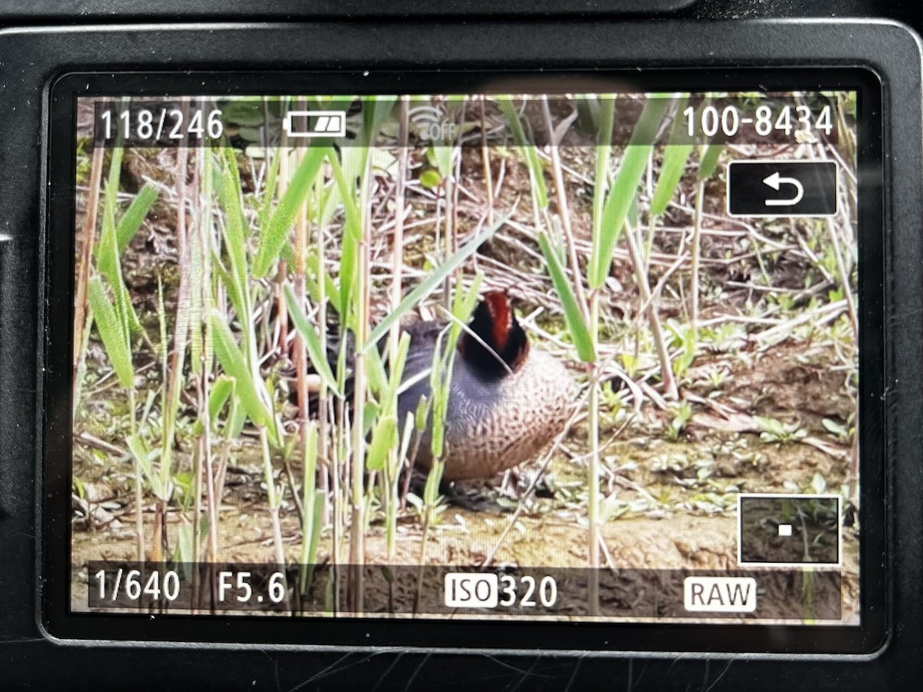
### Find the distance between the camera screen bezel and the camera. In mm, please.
Approx. 96 millimetres

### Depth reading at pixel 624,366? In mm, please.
Approx. 96 millimetres

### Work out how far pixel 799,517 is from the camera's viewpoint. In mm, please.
Approx. 95 millimetres

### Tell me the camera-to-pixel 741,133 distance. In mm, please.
Approx. 96 millimetres

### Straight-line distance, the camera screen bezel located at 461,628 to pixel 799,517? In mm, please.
Approx. 29 millimetres

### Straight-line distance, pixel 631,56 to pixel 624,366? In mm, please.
Approx. 26 millimetres

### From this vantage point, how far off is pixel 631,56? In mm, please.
Approx. 96 millimetres

